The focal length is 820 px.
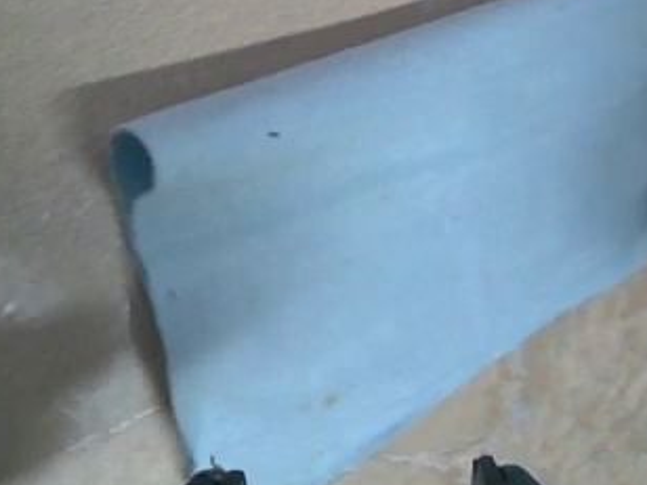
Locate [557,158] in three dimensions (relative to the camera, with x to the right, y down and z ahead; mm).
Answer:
(48, -17, 165)

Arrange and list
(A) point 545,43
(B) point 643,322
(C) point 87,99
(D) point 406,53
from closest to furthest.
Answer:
1. (C) point 87,99
2. (D) point 406,53
3. (A) point 545,43
4. (B) point 643,322

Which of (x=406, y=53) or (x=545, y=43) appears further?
(x=545, y=43)

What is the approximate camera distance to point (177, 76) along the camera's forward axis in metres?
0.109

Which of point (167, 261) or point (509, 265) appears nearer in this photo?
point (167, 261)

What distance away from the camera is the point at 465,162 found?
14.7 cm

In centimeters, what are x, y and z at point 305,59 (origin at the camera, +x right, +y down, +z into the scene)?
(-0.3, -2.7, 12.2)

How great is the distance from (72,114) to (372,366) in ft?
0.224

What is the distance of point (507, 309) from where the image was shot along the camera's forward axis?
0.166 metres

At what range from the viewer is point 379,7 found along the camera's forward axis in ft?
0.422

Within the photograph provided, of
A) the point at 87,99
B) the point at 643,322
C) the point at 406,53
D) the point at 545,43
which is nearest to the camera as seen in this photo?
the point at 87,99

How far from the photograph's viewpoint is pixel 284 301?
126mm

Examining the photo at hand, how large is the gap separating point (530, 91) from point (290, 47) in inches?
2.20

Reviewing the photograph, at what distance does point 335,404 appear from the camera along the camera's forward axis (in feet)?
0.453

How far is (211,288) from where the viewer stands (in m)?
0.117

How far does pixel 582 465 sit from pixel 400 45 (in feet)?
0.400

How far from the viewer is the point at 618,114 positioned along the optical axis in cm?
17.8

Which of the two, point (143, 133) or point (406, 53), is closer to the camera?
point (143, 133)

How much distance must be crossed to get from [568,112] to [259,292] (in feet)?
0.261

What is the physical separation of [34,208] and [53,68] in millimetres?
17

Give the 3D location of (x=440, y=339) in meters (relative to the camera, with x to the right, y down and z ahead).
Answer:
(0.022, 0.018, 0.153)

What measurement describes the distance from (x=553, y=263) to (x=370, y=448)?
58 millimetres

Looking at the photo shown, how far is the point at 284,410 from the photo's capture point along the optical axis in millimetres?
131
